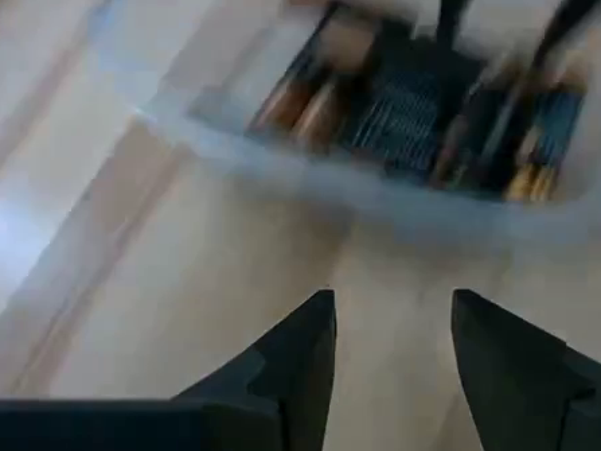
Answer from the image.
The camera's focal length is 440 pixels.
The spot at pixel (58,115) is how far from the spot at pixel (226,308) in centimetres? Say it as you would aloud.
ten centimetres

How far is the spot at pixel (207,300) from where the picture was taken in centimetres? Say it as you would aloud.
fourteen centimetres

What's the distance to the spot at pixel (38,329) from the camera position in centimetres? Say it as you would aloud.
fourteen centimetres

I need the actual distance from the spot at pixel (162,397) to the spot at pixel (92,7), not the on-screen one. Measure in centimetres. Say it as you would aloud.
sixteen centimetres

